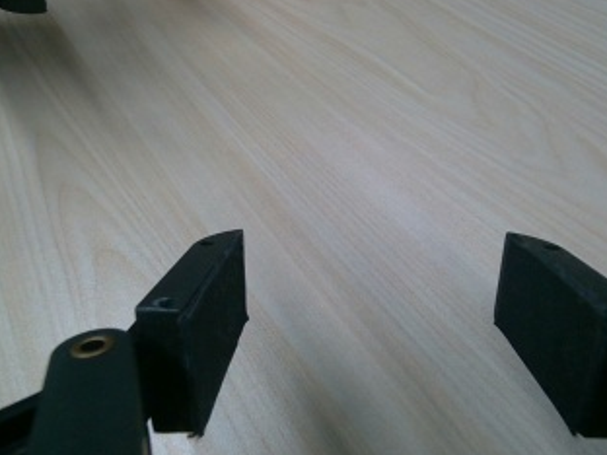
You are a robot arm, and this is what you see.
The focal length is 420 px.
I need the actual distance from pixel [170, 28] to pixel [248, 22], not the on-screen one. Answer: Approx. 0.046 m.
How far is pixel [150, 207] away from pixel [216, 286]? Answer: Approx. 0.106 m.
Does the camera see pixel [150, 207] at a greater distance than pixel [248, 22]? Answer: No.
how far is it pixel [251, 298] to pixel [16, 261] Answer: Approx. 0.093 m.
Pixel [218, 271] — depth? Answer: Approx. 0.083 m.
Is pixel [16, 261] more than 0.1 m from where the picture was taken? Answer: Yes.
